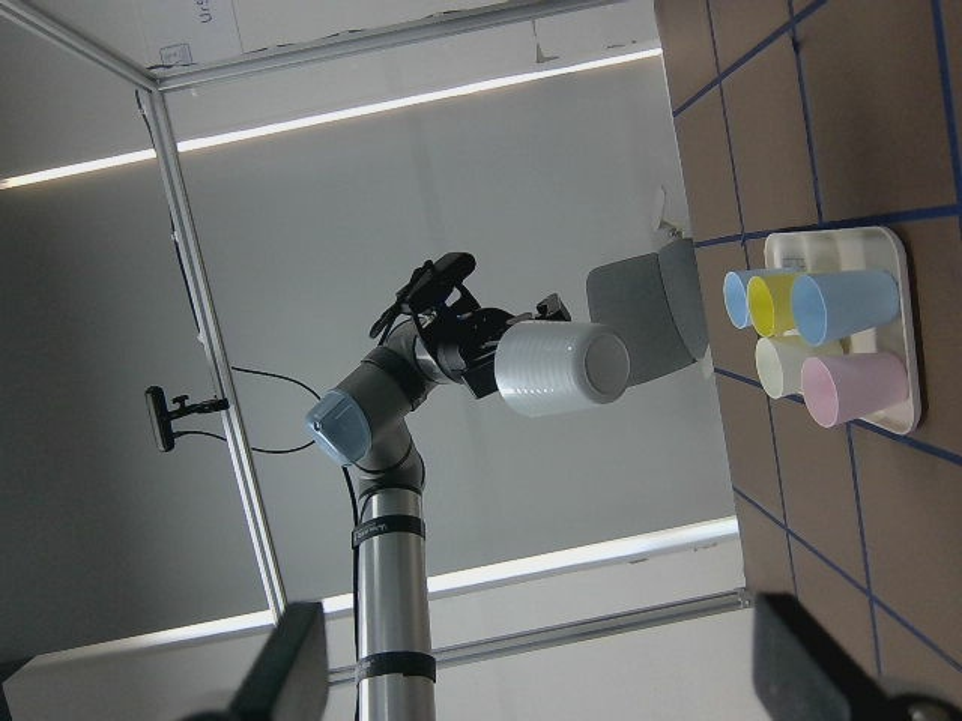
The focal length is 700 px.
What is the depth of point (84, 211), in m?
2.33
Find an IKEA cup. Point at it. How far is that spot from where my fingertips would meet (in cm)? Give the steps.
Where the fingertips would meet: at (536, 617), depth ≈ 16.0 cm
IKEA cup: at (770, 292), depth ≈ 80.7 cm
Ahead = object depth - fingertip depth = 80.7 - 16.0 = 64.7 cm
Right of the fingertips ≈ 31.5 cm
Down from the fingertips ≈ -13.5 cm
Distance = √(ahead² + right² + down²) = √(64.7² + 31.5² + (-13.5)²) = 73.2 cm
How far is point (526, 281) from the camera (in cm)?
239.8
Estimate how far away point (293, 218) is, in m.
2.37
